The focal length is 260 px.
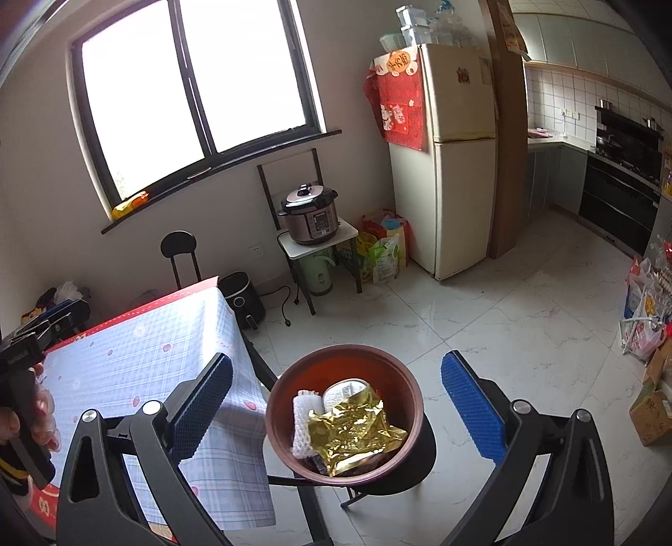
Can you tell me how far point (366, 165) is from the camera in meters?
1.59

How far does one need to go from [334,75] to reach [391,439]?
170.0 centimetres

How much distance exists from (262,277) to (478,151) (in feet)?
5.17

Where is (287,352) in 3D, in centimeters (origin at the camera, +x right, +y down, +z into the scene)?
(-26.2, 40.2, 137.0)

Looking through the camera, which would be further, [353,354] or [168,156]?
[168,156]

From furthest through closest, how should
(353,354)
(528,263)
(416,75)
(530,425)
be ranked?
(528,263), (416,75), (353,354), (530,425)

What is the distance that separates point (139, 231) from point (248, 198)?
2.352ft

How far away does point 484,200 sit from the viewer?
131.3 centimetres

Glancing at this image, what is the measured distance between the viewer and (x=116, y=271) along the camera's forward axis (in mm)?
1213

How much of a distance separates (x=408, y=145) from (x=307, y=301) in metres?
1.06

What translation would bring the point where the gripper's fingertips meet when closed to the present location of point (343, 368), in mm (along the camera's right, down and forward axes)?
(16, 138, 353)

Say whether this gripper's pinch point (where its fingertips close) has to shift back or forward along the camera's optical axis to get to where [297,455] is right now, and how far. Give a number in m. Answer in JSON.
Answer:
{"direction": "forward", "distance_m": 0.215}

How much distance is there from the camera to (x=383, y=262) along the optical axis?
1568 mm

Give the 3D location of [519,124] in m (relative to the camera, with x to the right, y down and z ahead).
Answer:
(1.143, -0.955, 1.068)

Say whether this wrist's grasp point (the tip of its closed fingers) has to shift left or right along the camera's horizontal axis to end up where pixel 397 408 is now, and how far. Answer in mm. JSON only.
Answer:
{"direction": "right", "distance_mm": 114}

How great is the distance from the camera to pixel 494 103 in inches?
38.67

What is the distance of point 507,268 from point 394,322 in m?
0.95

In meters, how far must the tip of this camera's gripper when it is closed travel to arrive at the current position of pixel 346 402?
0.31

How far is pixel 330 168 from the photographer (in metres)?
1.52

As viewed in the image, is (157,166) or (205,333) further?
(157,166)

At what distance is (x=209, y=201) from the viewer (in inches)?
52.20

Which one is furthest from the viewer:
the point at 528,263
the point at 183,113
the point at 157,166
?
the point at 528,263

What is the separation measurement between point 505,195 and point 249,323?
1798 mm

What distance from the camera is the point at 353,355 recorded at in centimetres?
47.0

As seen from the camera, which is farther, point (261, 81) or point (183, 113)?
point (261, 81)

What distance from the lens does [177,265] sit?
1409 millimetres

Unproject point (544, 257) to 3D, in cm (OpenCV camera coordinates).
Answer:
(163.4, -17.1, 151.1)
